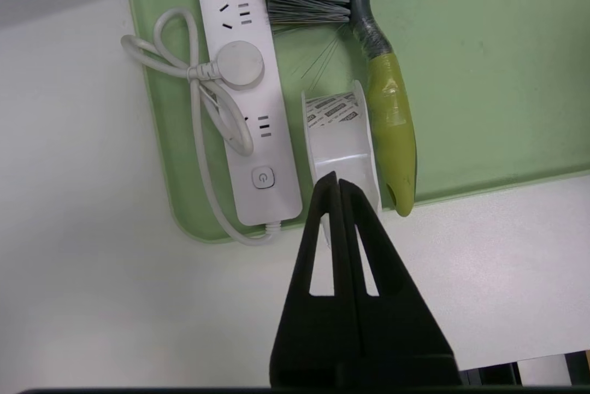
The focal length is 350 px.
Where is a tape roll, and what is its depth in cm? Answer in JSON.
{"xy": [336, 114], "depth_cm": 20.0}
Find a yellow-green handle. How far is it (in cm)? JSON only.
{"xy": [387, 96], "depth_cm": 24.9}
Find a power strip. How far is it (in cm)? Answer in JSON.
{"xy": [236, 18], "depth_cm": 25.6}
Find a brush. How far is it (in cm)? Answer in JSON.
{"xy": [396, 122], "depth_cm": 24.9}
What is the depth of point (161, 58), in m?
0.292
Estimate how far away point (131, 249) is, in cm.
30.1
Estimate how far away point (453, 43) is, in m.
0.280
